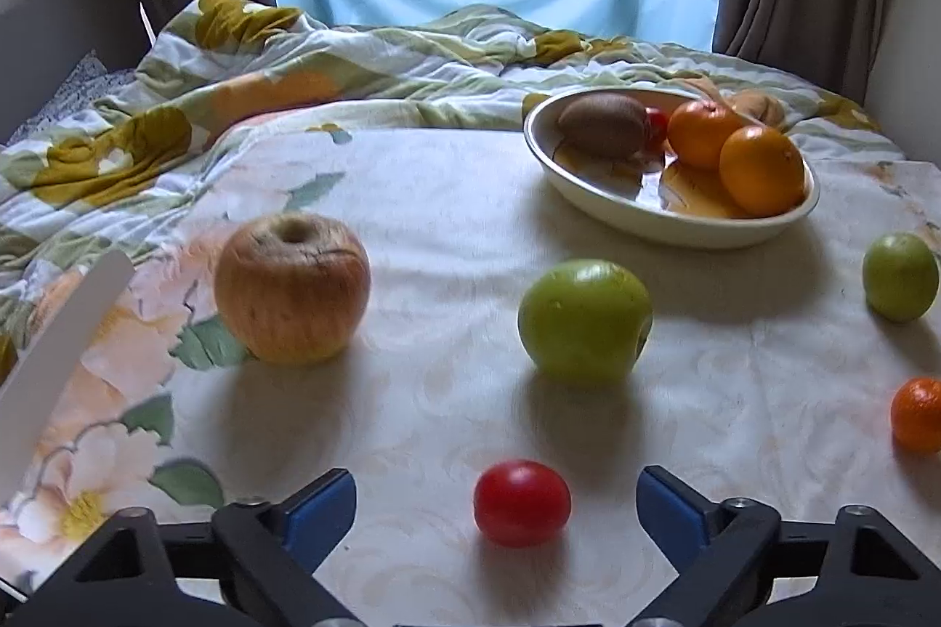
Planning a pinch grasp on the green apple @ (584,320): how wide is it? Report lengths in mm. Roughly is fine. The width across the green apple @ (584,320) works out to 53 mm.
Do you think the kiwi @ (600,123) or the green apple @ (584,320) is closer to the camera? The kiwi @ (600,123) and the green apple @ (584,320) differ in depth, and the closer of them is the green apple.
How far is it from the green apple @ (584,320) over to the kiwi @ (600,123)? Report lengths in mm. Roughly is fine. The distance from the green apple @ (584,320) to the kiwi @ (600,123) is 193 mm.
